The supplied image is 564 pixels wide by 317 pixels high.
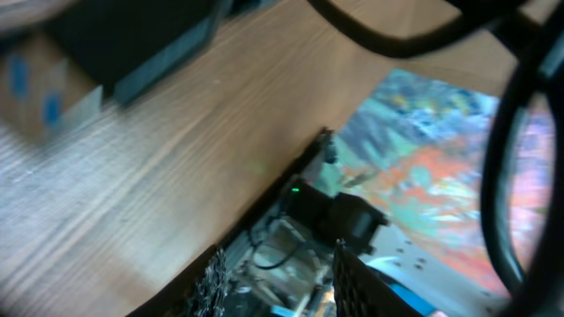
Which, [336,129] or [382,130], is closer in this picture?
[336,129]

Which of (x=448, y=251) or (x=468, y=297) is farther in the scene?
(x=448, y=251)

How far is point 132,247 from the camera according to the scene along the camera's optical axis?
0.904 feet

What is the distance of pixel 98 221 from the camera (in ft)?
0.757

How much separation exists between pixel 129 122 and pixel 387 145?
968 millimetres

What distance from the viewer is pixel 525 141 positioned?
0.743 meters

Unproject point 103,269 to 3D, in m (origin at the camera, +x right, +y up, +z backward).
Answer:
(-0.162, -0.100, -0.256)

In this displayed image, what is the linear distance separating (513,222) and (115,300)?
44.10 inches

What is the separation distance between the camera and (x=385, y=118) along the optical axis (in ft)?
3.191

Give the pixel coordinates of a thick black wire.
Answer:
[502,150]

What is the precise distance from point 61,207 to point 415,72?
0.839m

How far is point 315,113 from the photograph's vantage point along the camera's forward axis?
0.487 meters

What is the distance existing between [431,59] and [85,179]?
806 mm

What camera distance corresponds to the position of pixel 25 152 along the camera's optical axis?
169mm

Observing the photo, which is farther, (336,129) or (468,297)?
(336,129)

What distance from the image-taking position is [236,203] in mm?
400

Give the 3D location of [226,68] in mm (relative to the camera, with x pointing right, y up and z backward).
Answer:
(-54, 87, -274)

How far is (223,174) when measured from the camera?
0.345 m
